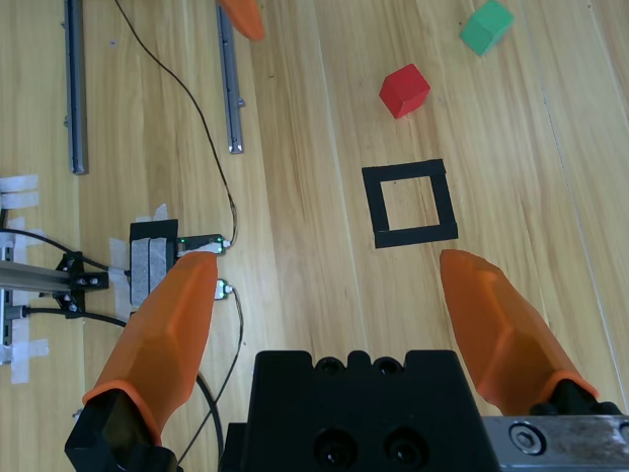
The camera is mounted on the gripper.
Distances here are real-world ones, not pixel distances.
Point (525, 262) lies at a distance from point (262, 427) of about 484 mm.
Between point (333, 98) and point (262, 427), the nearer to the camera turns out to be point (262, 427).
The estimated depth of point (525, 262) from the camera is 475 mm.
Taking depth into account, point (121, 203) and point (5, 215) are 135 mm apart.
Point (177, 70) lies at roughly 508 mm from the camera.
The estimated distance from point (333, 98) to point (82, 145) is 312 mm.
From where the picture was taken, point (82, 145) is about 474 mm away.
